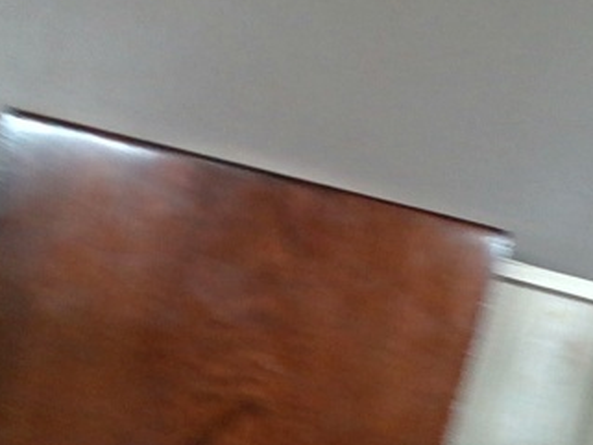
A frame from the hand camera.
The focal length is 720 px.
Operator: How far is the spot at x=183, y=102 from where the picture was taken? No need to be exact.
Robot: 22 in
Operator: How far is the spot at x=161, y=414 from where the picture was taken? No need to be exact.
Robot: 14 in
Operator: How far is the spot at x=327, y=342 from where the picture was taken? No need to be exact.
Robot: 14 in
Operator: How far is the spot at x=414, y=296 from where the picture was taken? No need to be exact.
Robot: 14 in
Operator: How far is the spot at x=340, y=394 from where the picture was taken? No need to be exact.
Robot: 14 in
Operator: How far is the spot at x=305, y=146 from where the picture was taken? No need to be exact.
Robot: 22 in
